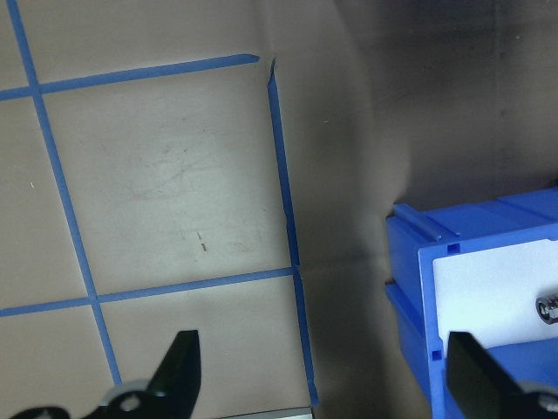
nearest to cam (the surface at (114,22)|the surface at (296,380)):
The surface at (114,22).
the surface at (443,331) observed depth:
47.6 centimetres.
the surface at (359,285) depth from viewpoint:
48.0 centimetres.
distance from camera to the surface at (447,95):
42.7 centimetres.
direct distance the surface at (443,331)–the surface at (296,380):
19.0 centimetres.
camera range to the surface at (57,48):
40.2 centimetres.
